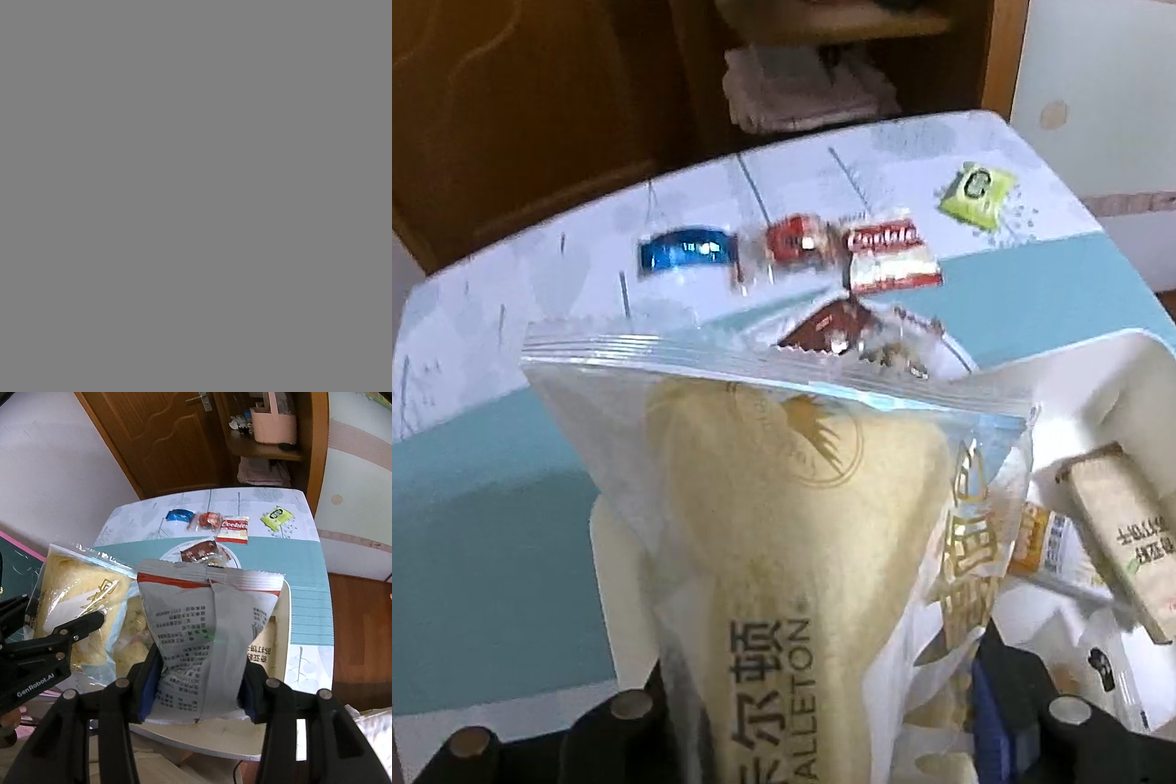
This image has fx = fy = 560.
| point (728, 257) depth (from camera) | 439 millimeters. |
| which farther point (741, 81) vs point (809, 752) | Point (741, 81). |
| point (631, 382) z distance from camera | 87 millimeters. |
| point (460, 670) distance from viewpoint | 300 millimeters. |
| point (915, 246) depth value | 411 millimeters. |
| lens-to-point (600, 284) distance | 454 millimeters. |
